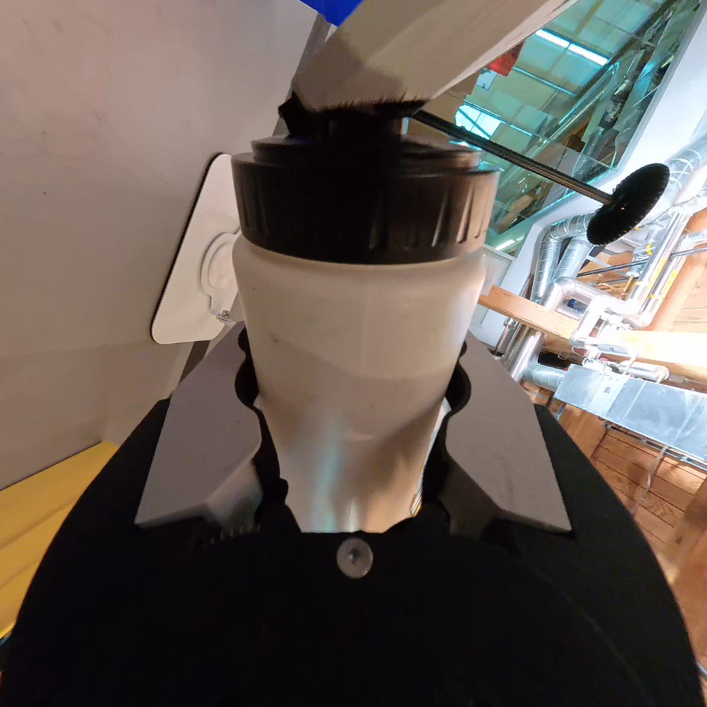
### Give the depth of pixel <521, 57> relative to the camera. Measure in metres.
~4.502 m

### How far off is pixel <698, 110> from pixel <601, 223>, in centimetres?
~220.3 cm

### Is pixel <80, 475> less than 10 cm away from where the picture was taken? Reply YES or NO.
NO

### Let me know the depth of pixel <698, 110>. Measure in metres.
~2.501 m

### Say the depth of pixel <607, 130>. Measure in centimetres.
~375.6 cm

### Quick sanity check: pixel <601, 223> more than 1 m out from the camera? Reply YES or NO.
YES

